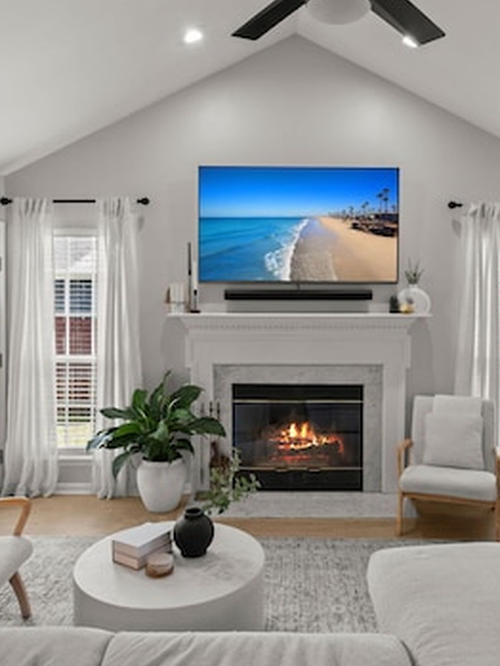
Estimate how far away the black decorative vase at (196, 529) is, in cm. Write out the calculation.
Edge pixels: (193, 505), (193, 559)
True size ≈ 21.4 cm
Size in the image = 559 − 505 = 54 px
Focal length ≈ 590 px
Depth = focal length × true size / size in the image = 590 × 21.4 / 54 = 233.8 cm
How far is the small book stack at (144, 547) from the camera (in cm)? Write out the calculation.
Edge pixels: (111, 545), (172, 545)
True size ≈ 24.2 cm
Size in the image = 172 − 111 = 61 px
Depth = focal length × true size / size in the image = 590 × 24.2 / 61 = 234.1 cm
